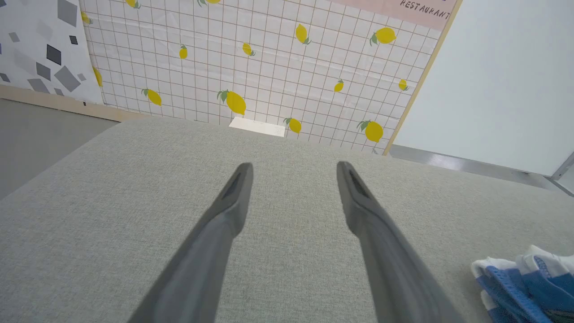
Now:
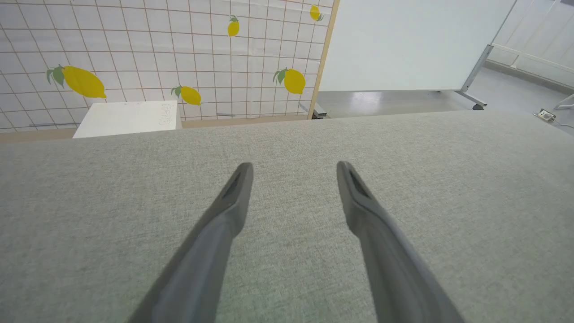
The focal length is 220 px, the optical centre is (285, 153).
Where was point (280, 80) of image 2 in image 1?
[362, 128]
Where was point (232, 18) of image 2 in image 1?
[340, 80]
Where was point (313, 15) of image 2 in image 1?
[401, 85]
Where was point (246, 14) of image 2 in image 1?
[350, 79]
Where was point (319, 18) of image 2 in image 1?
[405, 88]
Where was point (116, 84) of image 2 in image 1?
[253, 108]
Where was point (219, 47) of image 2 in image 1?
[325, 97]
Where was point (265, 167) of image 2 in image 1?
[353, 165]
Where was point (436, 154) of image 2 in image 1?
[458, 190]
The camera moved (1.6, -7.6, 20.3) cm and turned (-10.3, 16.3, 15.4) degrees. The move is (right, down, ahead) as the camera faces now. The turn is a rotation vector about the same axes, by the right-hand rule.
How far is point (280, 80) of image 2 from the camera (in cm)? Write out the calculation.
Same point in image 1: (362, 128)
Lens distortion: small
Corrected for the turn = (362, 128) rotated by (10.3, -16.3, -15.4) degrees = (284, 78)
Parallax in x = 284 - 280 = 4 px, too small to triangulate
Depth ~ 73.1 cm
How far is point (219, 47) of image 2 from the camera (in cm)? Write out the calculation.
Same point in image 1: (325, 97)
Lens distortion: small
Corrected for the turn = (325, 97) rotated by (10.3, -16.3, -15.4) degrees = (240, 52)
Parallax in x = 240 - 219 = 21 px
Pixels from centre = 240 - 285 = -45 px
Depth = (focal length * move right - pixels from centre * move ahead) / parallax = (220 * 1.6 - (-45) * 20.3) / 21 = (352 - (-913.5)) / 21 = 1265.5 / 21 = 60.3 cm
